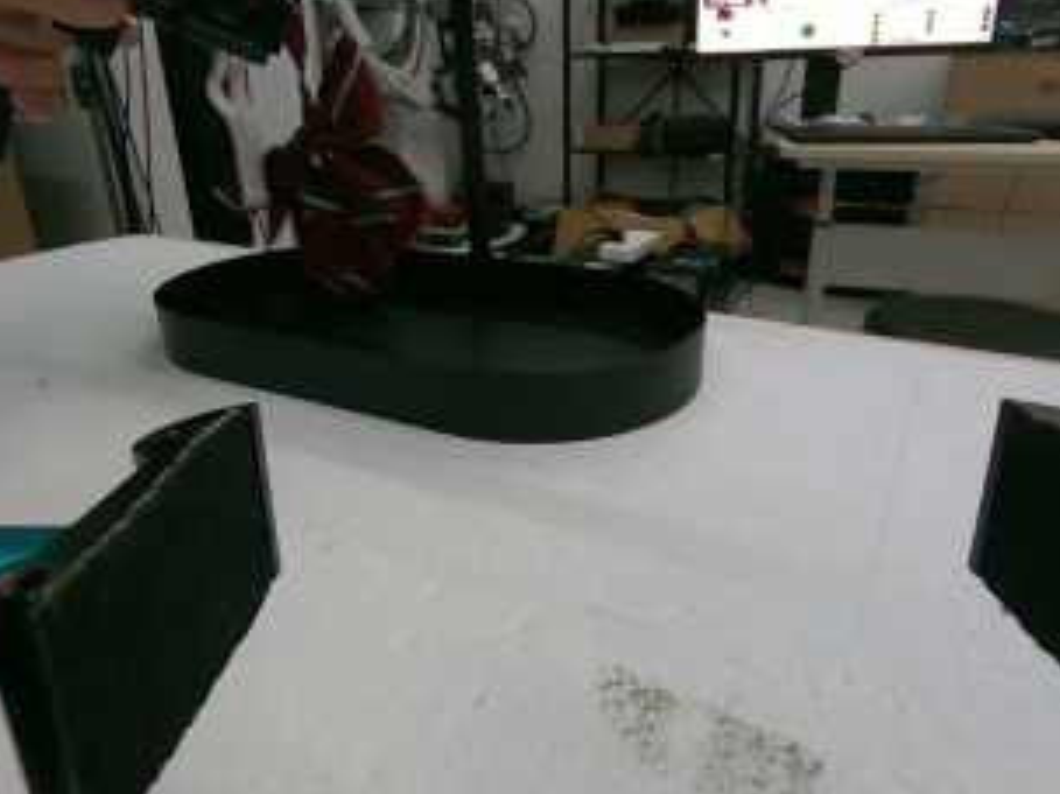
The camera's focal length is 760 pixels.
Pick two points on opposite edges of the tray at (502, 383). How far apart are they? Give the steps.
Real size ≈ 25.3 cm
Edge pixels: (160, 315), (699, 369)
Size in pixels = √((699 − 160)² + (369 − 315)²) = 542 px
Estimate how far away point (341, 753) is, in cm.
16.3
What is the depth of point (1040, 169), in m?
1.230
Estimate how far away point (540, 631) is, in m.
0.197
